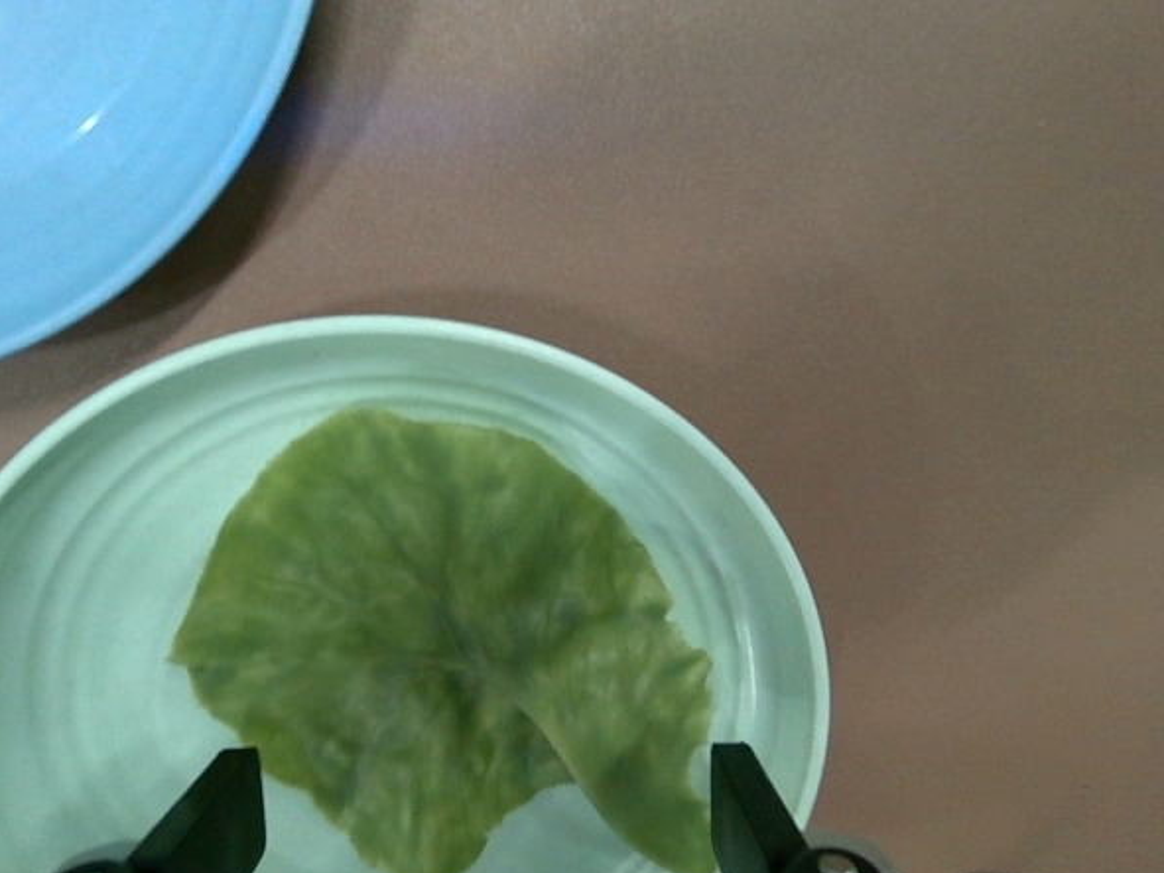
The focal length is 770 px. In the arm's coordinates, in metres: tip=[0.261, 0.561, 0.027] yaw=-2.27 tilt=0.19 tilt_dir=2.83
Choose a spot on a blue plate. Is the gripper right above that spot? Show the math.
Blue plate: at (75, 133)
Going straight down, the gripper lands at: (487, 714)
Gap right in the image ≈ -0.072 m
Gap up in the image ≈ 0.126 m
Image right, in the arm's axes = (cos(yaw), sin(yaw)) = (cos(-2.27), sin(-2.27)) = (-0.644, -0.765)
Image up, in the arm's axes = (-sin(yaw), cos(yaw)) = (0.765, -0.644)
Move = gap right × image right + gap up × image up = -0.072 × (-0.644, -0.765) + 0.126 × (0.765, -0.644) = (0.143, -0.026) m
New position = tip + move = (0.261, 0.561) + (0.143, -0.026) = (0.404, 0.535) m
Length of the move = √(0.143² + (-0.026)²) = 0.145 m
Lined up (within 0.02 m)? 0.145 ≥ 0.02, so no
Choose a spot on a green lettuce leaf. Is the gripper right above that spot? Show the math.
Green lettuce leaf: at (426, 619)
Going straight down, the gripper lands at: (487, 714)
Gap right in the image ≈ -0.012 m
Gap up in the image ≈ 0.027 m
Image right, in the arm's axes = (cos(yaw), sin(yaw)) = (cos(-2.27), sin(-2.27)) = (-0.644, -0.765)
Image up, in the arm's axes = (-sin(yaw), cos(yaw)) = (0.765, -0.644)
Move = gap right × image right + gap up × image up = -0.012 × (-0.644, -0.765) + 0.027 × (0.765, -0.644) = (0.028, -0.008) m
New position = tip + move = (0.261, 0.561) + (0.028, -0.008) = (0.289, 0.553) m
Length of the move = √(0.028² + (-0.008)²) = 0.029 m
Lined up (within 0.02 m)? 0.029 ≥ 0.02, so no
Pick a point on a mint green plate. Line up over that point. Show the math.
Mint green plate: at (58, 734)
Going straight down, the gripper lands at: (487, 714)
Gap right in the image ≈ -0.099 m
Gap up in the image ≈ -0.001 m
Image right, in the arm's axes = (cos(yaw), sin(yaw)) = (cos(-2.27), sin(-2.27)) = (-0.644, -0.765)
Image up, in the arm's axes = (-sin(yaw), cos(yaw)) = (0.765, -0.644)
Move = gap right × image right + gap up × image up = -0.099 × (-0.644, -0.765) + (-0.001) × (0.765, -0.644) = (0.063, 0.076) m
New position = tip + move = (0.261, 0.561) + (0.063, 0.076) = (0.324, 0.637) m
Length of the move = √(0.063² + 0.076²) = 0.099 m
Lined up already (within 0.02 m)? 0.099 ≥ 0.02, so no
